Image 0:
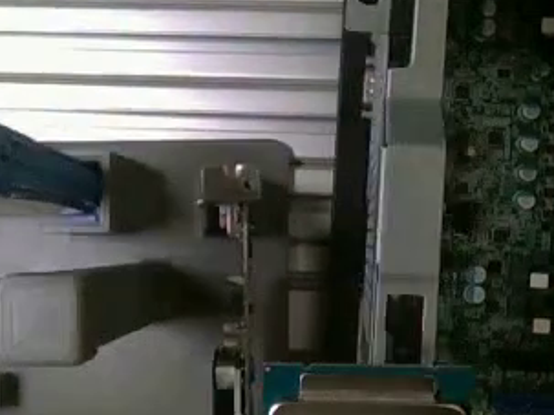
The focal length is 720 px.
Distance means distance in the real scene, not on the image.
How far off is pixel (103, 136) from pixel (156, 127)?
2.8cm
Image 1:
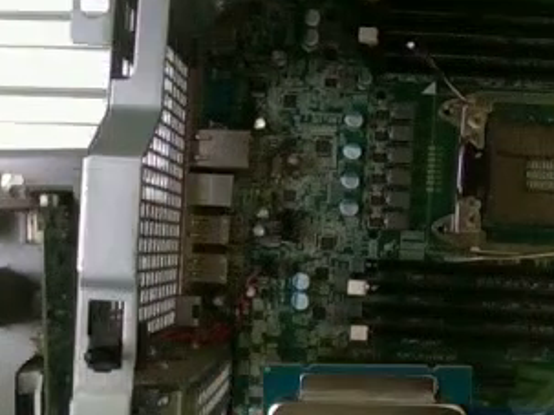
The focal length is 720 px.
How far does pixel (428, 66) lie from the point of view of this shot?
34.5cm
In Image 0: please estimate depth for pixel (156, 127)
37.5cm
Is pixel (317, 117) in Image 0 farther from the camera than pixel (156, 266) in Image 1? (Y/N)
Y
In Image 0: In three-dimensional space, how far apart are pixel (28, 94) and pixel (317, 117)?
15.0cm
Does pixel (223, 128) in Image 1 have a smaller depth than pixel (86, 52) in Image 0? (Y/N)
Y
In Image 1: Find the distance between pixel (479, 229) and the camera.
33.6cm
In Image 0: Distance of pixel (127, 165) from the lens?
35.0cm
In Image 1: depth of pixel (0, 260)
37.1cm
